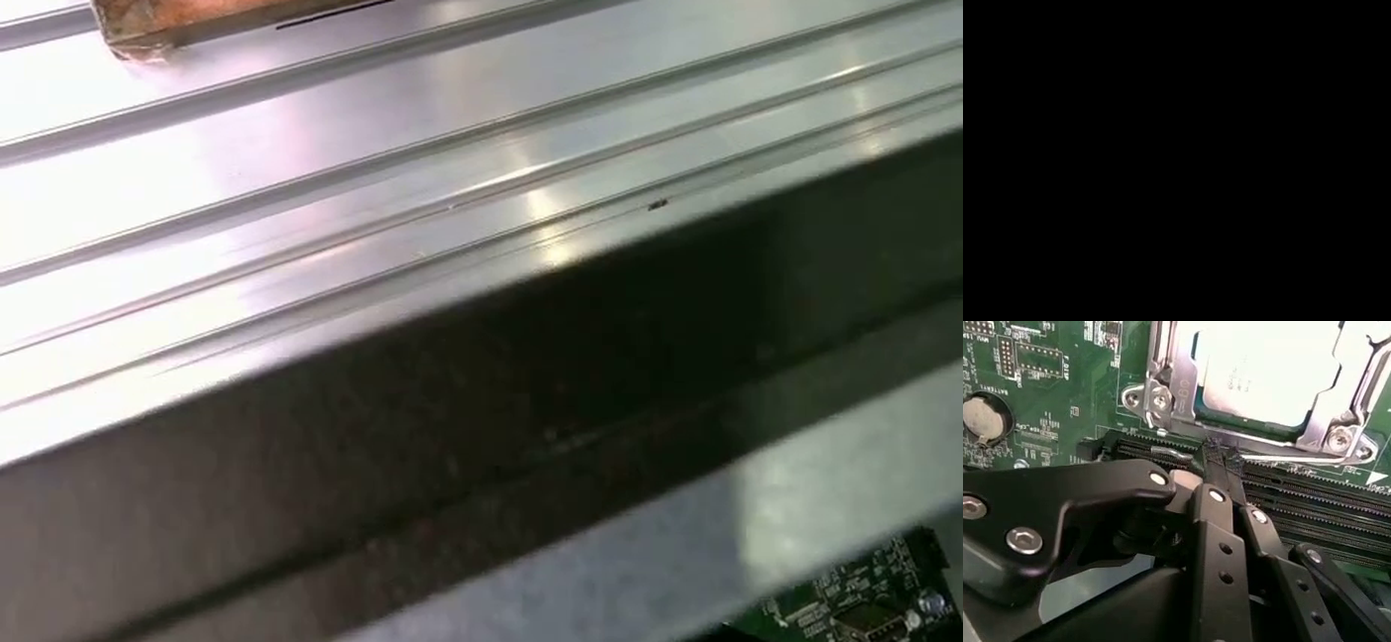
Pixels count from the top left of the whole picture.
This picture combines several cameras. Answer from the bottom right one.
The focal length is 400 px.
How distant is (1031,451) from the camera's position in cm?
18.6

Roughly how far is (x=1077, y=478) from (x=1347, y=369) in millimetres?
97

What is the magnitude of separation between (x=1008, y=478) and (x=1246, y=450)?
10.1 centimetres

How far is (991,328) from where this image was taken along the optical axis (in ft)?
0.52

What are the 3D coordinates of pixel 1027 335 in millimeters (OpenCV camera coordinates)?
(-59, -57, 157)

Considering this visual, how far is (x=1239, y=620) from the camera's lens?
0.232 ft

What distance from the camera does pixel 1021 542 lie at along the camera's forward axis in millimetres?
70

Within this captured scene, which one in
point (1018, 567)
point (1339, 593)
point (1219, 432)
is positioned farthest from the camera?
point (1219, 432)

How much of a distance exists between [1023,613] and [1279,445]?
11.2cm

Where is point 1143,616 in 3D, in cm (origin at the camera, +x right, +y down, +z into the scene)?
(-0.6, 2.5, 7.2)

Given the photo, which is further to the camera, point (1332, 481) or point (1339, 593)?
point (1332, 481)

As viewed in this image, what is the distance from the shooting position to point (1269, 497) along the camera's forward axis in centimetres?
17.0

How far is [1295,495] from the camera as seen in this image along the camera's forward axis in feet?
0.55

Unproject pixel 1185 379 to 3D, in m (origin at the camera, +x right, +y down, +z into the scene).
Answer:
(0.003, -0.037, 0.145)

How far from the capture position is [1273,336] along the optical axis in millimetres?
131

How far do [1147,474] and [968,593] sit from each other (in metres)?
0.06

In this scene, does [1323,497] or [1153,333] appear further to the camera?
[1323,497]

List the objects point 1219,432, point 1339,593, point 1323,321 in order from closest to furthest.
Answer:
point 1339,593 → point 1323,321 → point 1219,432

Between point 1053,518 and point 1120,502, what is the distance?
0.071 feet

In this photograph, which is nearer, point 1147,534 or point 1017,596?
point 1017,596

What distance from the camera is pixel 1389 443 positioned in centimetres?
14.9

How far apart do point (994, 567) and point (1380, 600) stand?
0.553 ft

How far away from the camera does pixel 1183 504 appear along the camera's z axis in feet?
0.38
